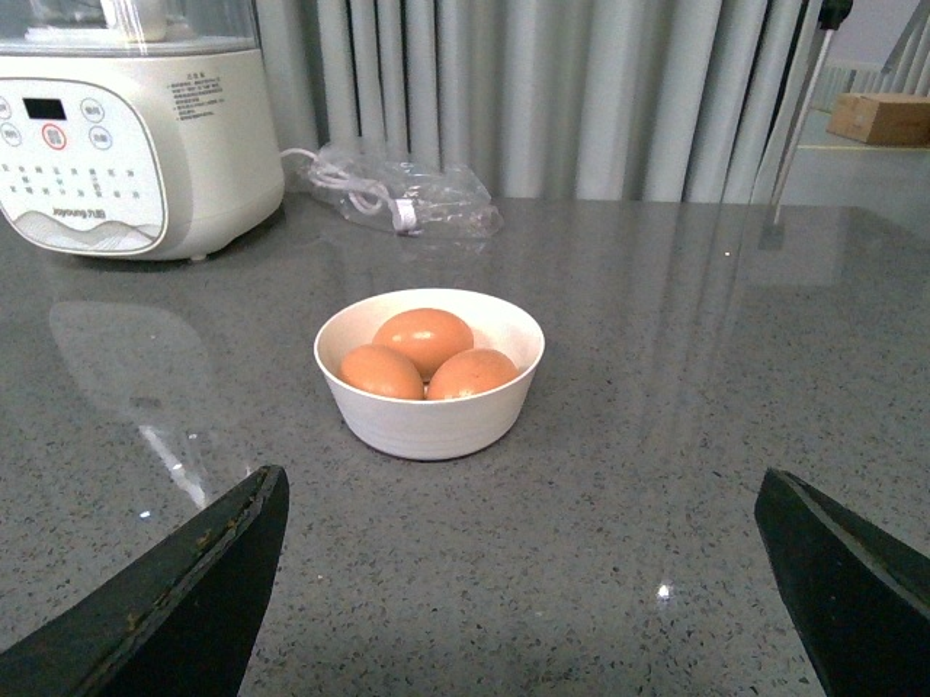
Please check if the fingers are aligned to the white bowl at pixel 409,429 within 5 cm. Write 1 for yes and 0 for no.

0

From the wrist camera view, how far is the brown egg at pixel 472,371 from the fingertips (cm)?

approx 18.3 cm

how far do the fingers have to go forward to get to the white bowl
Measure in cm.

The white bowl: 14.2 cm.

